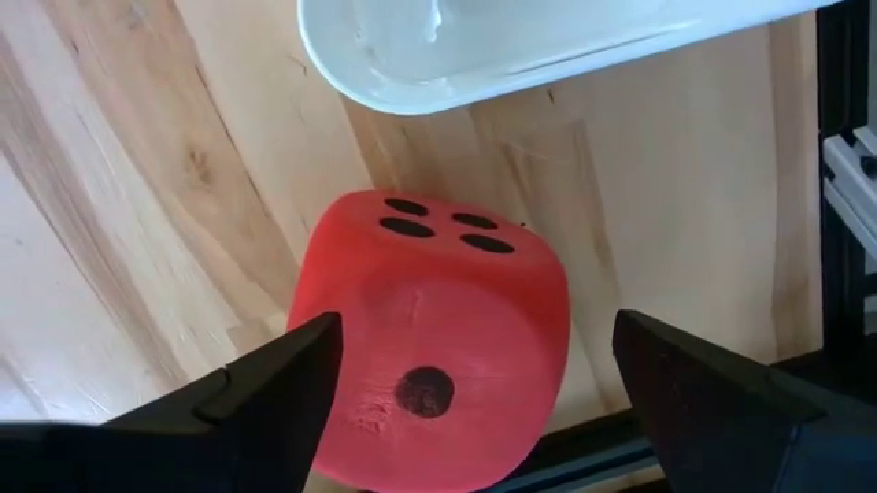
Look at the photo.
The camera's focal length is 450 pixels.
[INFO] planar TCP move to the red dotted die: 0.013 metres left / 0.009 metres down
